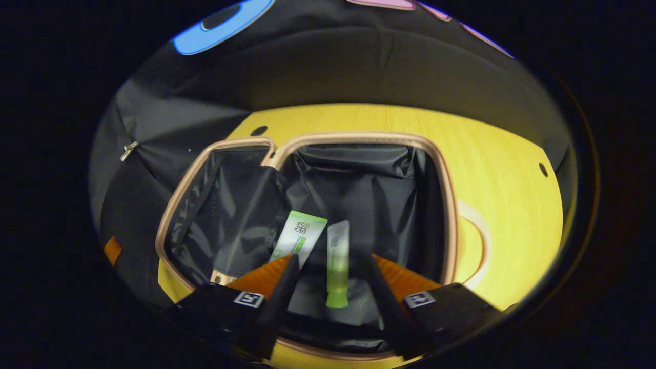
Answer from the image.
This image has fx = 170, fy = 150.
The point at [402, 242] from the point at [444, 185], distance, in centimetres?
The vector from the point at [402, 242] to the point at [444, 185] has a length of 9.5 cm.
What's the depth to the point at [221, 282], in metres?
Seen from the camera, the point at [221, 282] lies at a depth of 0.132 m.
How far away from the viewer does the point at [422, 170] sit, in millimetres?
The range from the camera to the point at [422, 170] is 201 mm.
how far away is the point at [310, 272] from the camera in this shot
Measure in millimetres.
The point at [310, 272] has a depth from the camera of 181 mm.
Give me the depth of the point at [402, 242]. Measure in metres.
Relative to the camera, the point at [402, 242] sits at a depth of 0.185 m.
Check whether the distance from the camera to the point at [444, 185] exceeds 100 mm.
yes
